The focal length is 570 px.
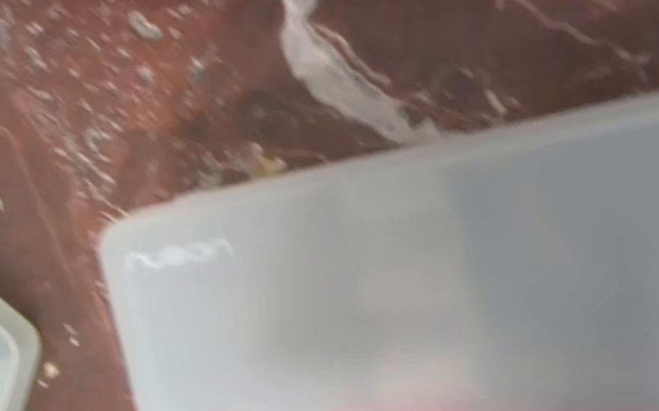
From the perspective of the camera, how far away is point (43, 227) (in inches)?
6.88

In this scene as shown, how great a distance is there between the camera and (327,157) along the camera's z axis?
0.13 metres

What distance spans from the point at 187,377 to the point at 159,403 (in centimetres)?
1.1

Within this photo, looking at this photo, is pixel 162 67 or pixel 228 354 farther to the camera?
pixel 162 67

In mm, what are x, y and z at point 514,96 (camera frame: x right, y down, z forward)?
(38, -21, 115)

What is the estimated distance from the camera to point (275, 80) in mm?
136

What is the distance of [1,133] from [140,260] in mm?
82

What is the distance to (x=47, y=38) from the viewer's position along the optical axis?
0.532 ft

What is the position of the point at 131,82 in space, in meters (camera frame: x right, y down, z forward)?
(-0.053, -0.031, 0.153)

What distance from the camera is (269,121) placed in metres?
0.14

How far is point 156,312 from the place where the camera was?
0.13 meters

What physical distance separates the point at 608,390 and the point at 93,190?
13.7 centimetres

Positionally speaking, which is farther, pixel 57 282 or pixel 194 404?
pixel 57 282

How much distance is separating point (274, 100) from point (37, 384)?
119 millimetres

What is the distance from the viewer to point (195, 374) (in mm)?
129

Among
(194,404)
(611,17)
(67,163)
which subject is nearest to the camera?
(611,17)

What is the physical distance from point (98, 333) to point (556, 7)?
0.484 feet

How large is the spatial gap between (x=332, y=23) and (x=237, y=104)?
0.102ft

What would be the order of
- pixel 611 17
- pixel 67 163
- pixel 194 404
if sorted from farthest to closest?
pixel 67 163
pixel 194 404
pixel 611 17

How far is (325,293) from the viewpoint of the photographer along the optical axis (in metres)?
0.11

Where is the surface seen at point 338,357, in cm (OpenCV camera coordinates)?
(0.2, 2.8, 11.7)

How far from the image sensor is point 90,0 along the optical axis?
0.15 m

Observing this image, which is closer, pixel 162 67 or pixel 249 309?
pixel 249 309
